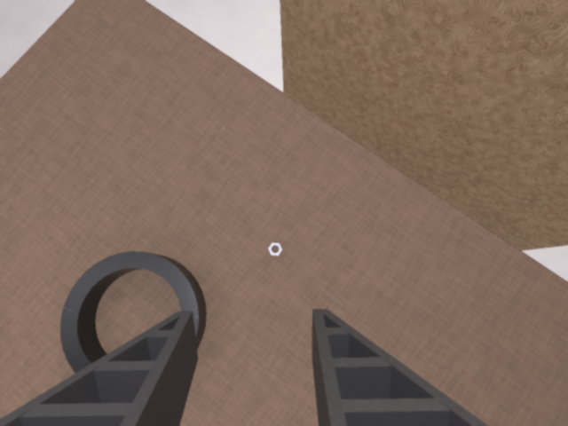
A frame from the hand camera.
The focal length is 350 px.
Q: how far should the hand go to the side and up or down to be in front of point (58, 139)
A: Left 18.8 centimetres and up 3.0 centimetres
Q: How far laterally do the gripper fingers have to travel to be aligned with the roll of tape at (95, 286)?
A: Left 13.1 centimetres
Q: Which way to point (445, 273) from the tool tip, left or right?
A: Right
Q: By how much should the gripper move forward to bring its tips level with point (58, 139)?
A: 22.2 centimetres
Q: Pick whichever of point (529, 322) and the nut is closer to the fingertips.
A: The nut
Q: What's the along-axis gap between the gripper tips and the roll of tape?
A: 14.0 centimetres
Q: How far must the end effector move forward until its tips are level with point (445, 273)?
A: 15.8 centimetres
